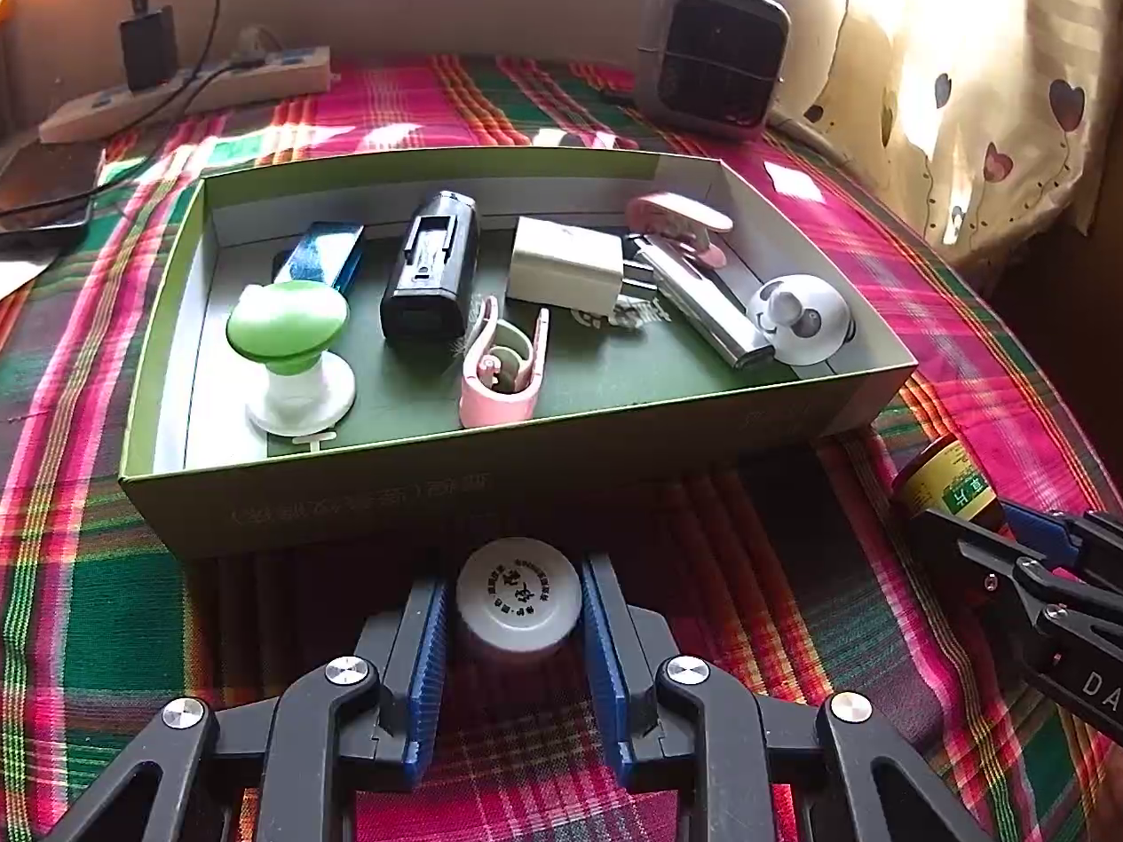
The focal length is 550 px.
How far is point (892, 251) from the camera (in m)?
0.31
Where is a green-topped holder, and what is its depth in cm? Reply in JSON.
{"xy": [287, 329], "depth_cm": 13.0}
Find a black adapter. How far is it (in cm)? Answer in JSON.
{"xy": [148, 36], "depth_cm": 27.6}
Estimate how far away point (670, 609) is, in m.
0.13
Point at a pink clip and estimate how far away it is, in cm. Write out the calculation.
Pixel: (478, 409)
Edges: (464, 360), (543, 370)
Size in the image = sqrt((543 - 464)^2 + (370 - 360)^2) = 80 px
Physical size ≈ 2.2 cm
Distance from the camera = focal length * physical size / size in the image = 550 * 2.2 / 80 = 15.1 cm
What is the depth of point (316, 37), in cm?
41.1
